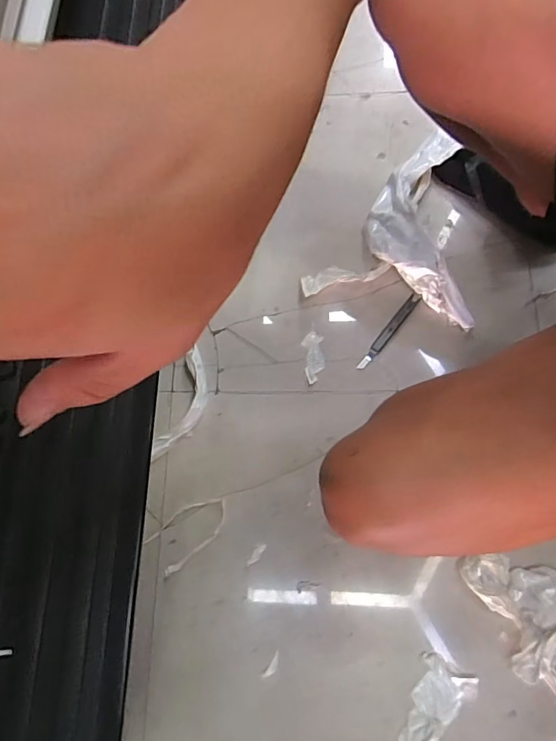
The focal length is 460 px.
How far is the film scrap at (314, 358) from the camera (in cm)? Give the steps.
Edge pixels: (311, 330), (315, 383)
True span across the line of sight ≈ 8.7 cm
Span in pixels = √((315 - 311)² + (383 - 330)²) = 53 px
Distance from the camera = focal length × true span / span in pixels = 460 × 8.7 / 53 = 75.5 cm
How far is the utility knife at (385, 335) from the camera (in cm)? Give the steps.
Edge pixels: (417, 294), (359, 369)
True span across the line of sight ≈ 15.7 cm
Span in pixels = √((417 - 359)² + (369 - 294)²) = 95 px
Distance from the camera = focal length × true span / span in pixels = 460 × 15.7 / 95 = 76.0 cm
